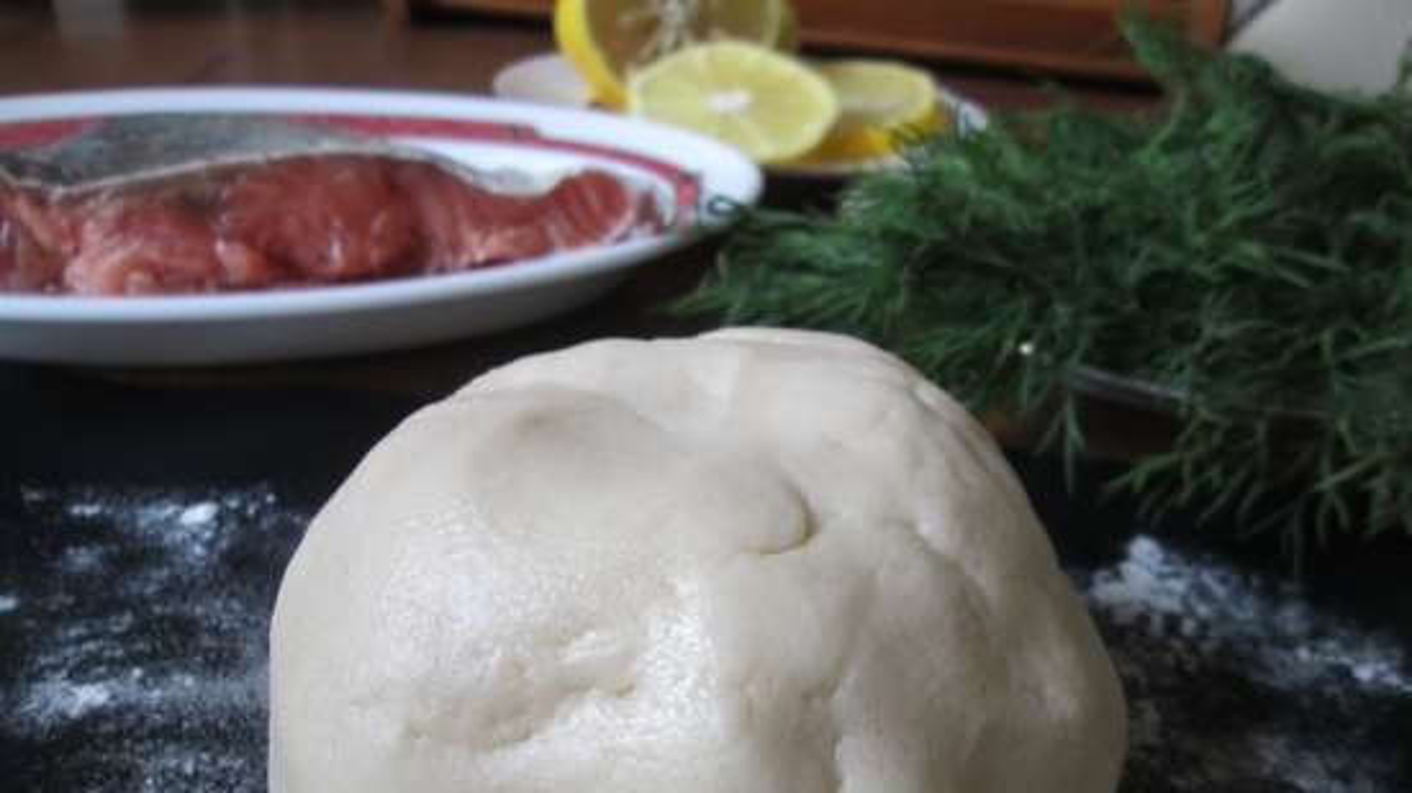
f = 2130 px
**What's the depth to the point at 1202,671, in cm? Just the number.**
41.4

**Find the distance between the ball of dough and the camera. [cm] Just the number.**
34.7

**What is the distance between the camera and the point at 11,116, in cm? Just the number.**
54.6

**How far into the scene is the lemon slice near 738,98, counting from the camera, in cm? Just the number.**
58.2

**Figure out whether the white plate near 573,93 or the point at 1251,424 is nearer the camera.**
point at 1251,424

**How far is the point at 1202,671 to the white plate near 573,93, in cm? Just the number.**
29.8

**Say how far the ball of dough near 686,594 is from the lemon slice near 738,98. [cm] Just the number.**
26.1

**For the log: distance between the point at 11,116 and the point at 1251,424, in cm? Just the number.**
32.0

